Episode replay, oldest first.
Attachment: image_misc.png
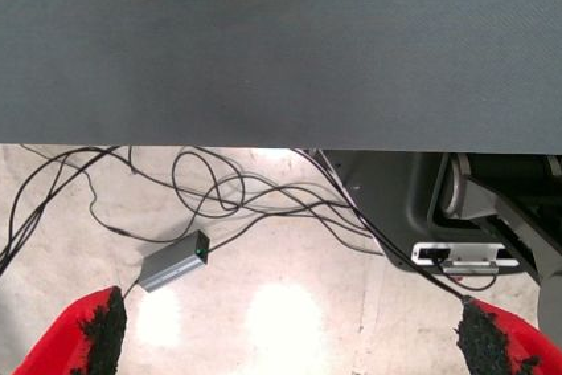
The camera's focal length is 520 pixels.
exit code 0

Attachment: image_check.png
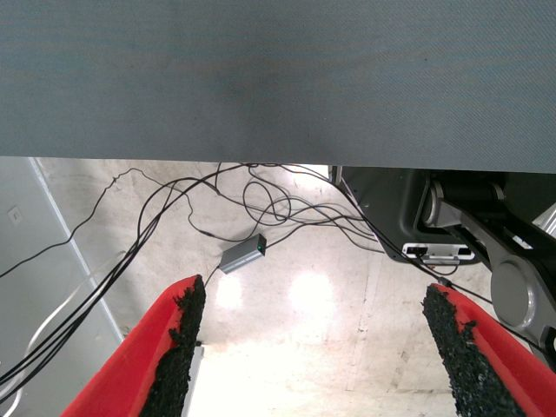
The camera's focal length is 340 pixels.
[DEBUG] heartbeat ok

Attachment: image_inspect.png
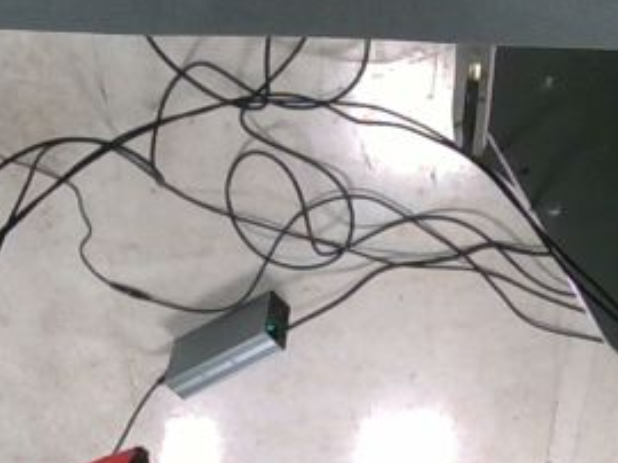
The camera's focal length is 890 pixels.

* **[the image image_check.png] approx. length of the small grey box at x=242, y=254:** 0.24 m
